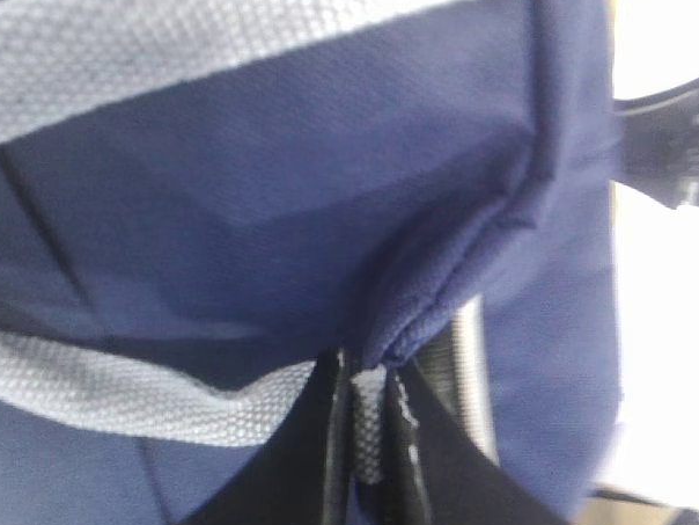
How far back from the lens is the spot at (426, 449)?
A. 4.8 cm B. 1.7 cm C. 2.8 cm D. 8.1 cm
D. 8.1 cm
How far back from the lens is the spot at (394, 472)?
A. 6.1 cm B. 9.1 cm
B. 9.1 cm
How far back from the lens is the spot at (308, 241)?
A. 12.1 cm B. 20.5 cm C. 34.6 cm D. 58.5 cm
A. 12.1 cm
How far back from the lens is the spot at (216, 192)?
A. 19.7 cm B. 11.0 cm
B. 11.0 cm
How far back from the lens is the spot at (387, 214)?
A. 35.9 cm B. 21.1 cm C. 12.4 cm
C. 12.4 cm
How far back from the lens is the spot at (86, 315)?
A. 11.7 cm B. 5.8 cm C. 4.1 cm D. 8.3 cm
A. 11.7 cm
